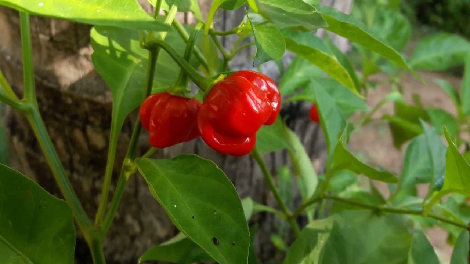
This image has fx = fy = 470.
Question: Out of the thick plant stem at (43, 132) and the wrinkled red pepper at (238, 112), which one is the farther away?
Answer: The thick plant stem

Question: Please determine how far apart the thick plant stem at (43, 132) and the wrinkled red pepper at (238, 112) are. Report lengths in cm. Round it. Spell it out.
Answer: Twelve centimetres

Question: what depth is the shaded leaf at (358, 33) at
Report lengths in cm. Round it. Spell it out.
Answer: Twenty-two centimetres

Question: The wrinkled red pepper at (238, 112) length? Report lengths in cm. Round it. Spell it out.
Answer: Four centimetres

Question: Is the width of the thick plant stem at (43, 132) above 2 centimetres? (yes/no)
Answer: No

